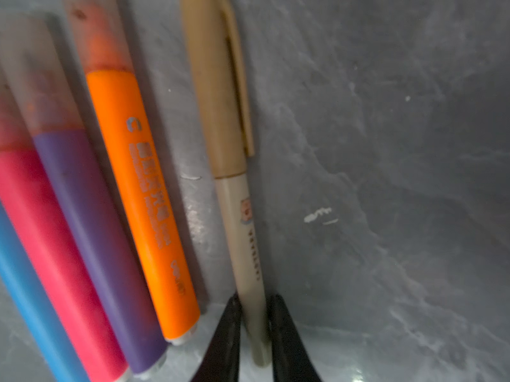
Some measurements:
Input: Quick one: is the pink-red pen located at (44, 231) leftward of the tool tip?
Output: Yes
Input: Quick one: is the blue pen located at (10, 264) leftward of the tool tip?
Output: Yes
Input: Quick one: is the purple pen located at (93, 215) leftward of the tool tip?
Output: Yes
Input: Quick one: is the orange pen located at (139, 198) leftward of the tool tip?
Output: Yes
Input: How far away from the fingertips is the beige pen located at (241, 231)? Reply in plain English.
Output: Around 1.5 inches, I'd say.
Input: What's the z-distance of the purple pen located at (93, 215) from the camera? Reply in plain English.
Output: It's about 3.0 inches away.
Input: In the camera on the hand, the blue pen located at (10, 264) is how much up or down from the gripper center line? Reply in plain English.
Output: Jog 1.0 inches up.
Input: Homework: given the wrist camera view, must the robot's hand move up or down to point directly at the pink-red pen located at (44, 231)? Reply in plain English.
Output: Up in the wrist-cam view.
